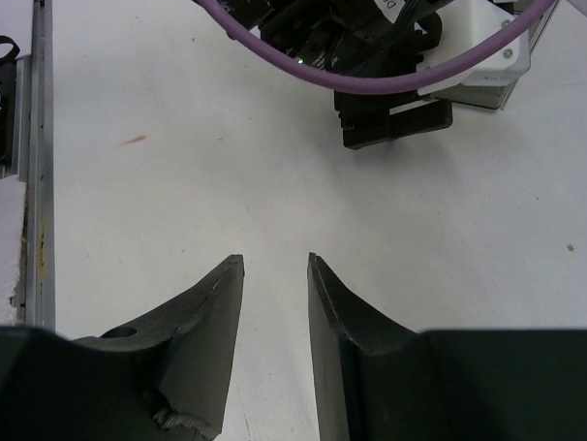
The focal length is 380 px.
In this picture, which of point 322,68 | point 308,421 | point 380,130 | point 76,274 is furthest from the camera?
point 76,274

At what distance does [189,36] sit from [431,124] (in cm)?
40.6

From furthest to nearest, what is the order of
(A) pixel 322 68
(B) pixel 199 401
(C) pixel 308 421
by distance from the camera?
(C) pixel 308 421, (A) pixel 322 68, (B) pixel 199 401

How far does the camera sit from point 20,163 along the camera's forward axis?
0.465 metres

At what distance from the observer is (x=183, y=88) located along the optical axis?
498mm

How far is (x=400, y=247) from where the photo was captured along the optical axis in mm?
361

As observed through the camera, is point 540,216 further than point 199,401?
Yes

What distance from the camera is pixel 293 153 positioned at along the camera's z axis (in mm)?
428

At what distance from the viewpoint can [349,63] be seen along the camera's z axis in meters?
0.264

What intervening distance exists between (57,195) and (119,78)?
0.633 feet

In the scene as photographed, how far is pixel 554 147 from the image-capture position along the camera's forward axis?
39.8cm

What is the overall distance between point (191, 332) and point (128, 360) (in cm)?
3.0

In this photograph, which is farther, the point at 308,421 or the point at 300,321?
the point at 300,321

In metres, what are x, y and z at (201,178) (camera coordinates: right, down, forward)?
(-0.102, -0.047, 0.424)

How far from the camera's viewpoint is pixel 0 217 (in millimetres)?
424

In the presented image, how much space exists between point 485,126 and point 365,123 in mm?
167

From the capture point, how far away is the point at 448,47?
0.263 metres

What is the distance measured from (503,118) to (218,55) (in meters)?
0.371

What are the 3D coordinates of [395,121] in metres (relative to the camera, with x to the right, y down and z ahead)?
(0.089, -0.086, 0.330)

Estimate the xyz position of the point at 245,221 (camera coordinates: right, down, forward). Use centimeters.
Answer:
(-5.0, 0.1, 39.2)

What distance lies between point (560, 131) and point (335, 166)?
0.245 meters

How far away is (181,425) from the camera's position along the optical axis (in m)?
0.072

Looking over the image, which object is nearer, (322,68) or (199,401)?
(199,401)
